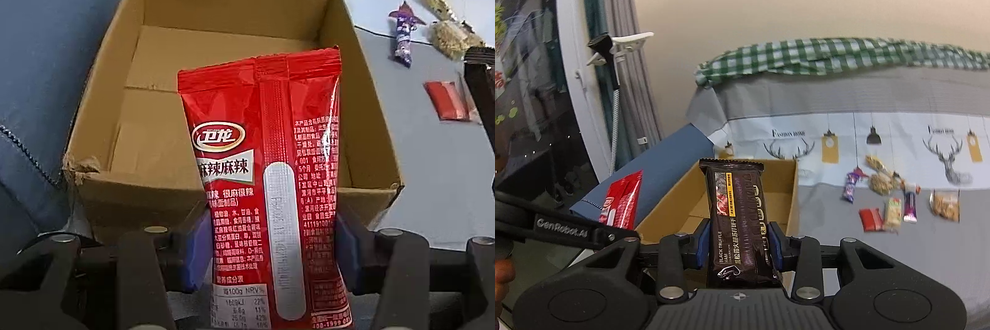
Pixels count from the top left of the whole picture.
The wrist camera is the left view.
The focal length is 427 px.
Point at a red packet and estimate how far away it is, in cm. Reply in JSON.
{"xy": [270, 185], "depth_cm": 13.0}
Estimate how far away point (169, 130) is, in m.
0.484
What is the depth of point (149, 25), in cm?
61.2
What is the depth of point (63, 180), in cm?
39.0
